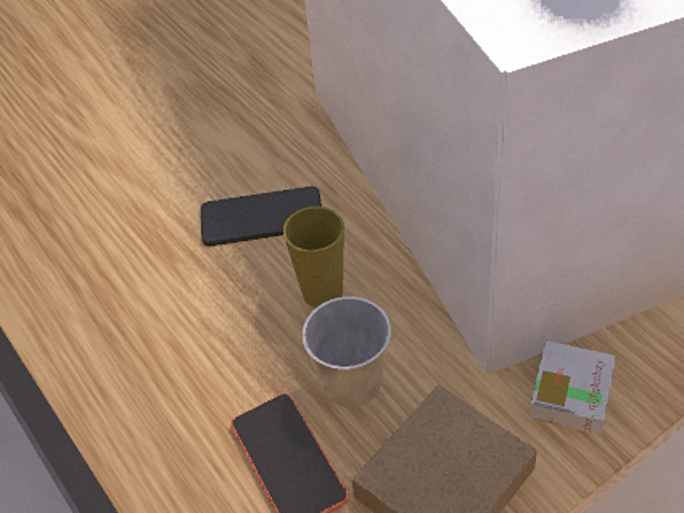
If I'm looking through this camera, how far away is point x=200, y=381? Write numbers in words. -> one thousand seventy-eight millimetres
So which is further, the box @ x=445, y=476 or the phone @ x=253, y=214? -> the phone
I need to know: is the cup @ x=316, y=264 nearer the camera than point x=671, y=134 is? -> no
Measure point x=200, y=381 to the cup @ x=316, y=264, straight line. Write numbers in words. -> one hundred seventy-nine millimetres
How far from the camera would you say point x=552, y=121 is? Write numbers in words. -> eight hundred one millimetres
